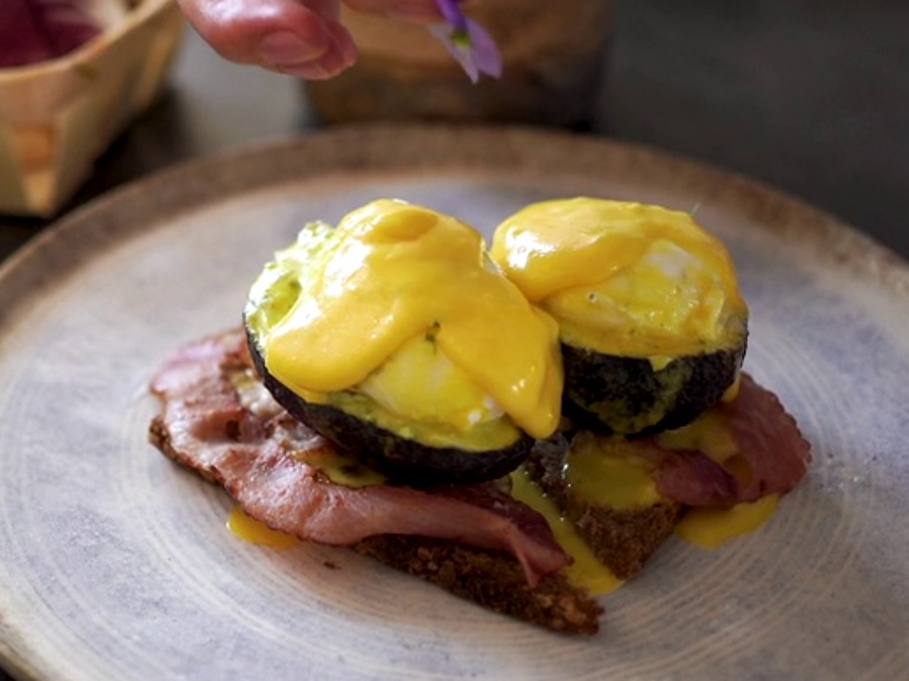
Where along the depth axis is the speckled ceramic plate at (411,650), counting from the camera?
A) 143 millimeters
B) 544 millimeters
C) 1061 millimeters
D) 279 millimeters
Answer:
B)
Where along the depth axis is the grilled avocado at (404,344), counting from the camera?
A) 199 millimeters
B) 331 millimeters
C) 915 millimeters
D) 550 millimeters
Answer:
D)
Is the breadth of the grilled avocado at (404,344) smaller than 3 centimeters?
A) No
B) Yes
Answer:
A)
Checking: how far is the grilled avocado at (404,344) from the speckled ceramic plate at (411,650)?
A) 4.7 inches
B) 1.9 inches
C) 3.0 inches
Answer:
C)
